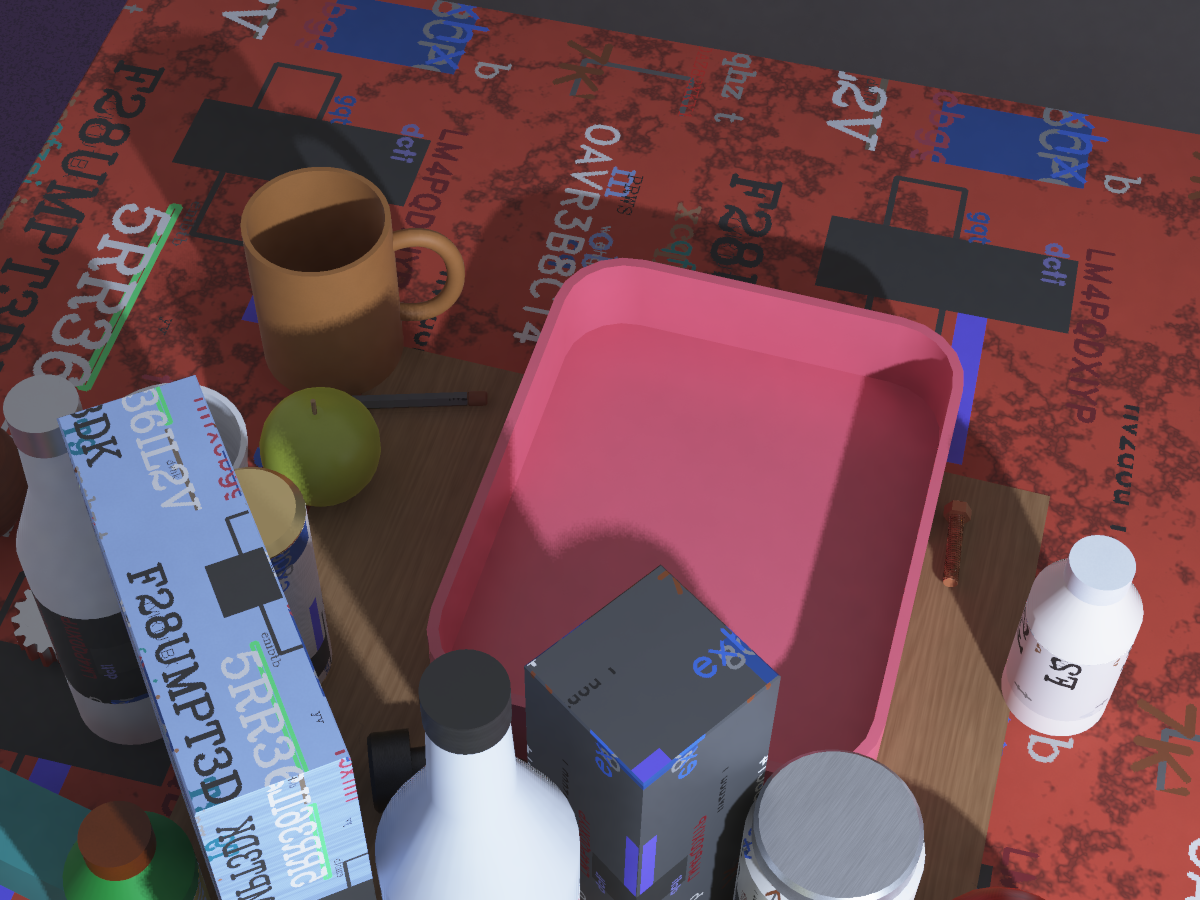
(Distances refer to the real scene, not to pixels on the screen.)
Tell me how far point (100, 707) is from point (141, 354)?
0.808ft

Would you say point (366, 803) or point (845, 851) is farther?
point (366, 803)

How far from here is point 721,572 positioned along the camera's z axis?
104.3 centimetres

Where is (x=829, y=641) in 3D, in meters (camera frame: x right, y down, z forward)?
(0.115, 0.096, 1.020)

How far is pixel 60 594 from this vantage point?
2.877 ft

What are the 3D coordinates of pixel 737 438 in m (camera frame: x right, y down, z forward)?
(0.074, -0.006, 1.095)

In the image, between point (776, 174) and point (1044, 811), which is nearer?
point (1044, 811)

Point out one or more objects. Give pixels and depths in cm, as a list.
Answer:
- bottle (1073, 638): 92.8 cm

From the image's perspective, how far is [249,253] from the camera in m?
1.042

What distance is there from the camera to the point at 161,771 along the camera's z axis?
3.201 feet

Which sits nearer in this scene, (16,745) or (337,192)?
(16,745)

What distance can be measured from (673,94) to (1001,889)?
57.4cm

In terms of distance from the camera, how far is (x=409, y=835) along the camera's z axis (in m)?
0.722

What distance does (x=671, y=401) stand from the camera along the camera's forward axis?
3.640 ft

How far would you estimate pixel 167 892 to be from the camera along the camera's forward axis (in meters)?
0.847

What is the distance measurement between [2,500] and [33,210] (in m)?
0.246

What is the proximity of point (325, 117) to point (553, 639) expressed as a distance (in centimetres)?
40.1

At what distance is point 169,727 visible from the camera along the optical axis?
67.9cm
